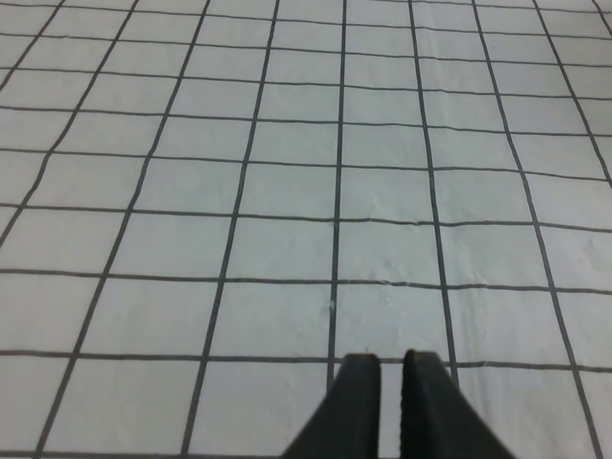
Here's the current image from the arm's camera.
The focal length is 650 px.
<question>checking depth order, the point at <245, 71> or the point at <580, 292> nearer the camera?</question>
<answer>Pretty sure it's the point at <580, 292>.</answer>
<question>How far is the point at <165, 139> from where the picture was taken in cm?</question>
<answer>35.8 cm or so.</answer>
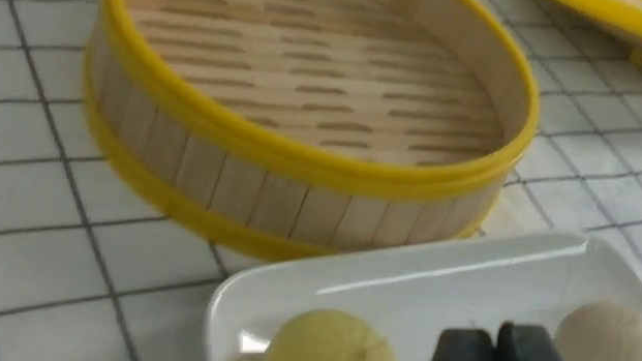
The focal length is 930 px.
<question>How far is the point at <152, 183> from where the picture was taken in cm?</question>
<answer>42.9 cm or so.</answer>
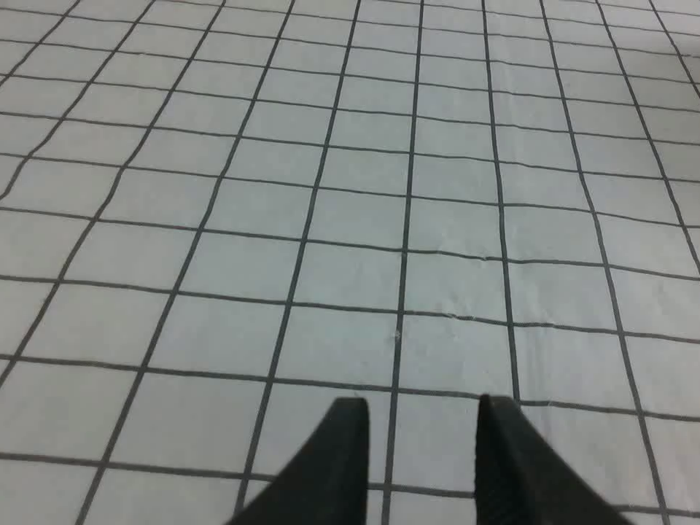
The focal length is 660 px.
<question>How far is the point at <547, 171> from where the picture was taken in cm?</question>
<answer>36.2 cm or so.</answer>
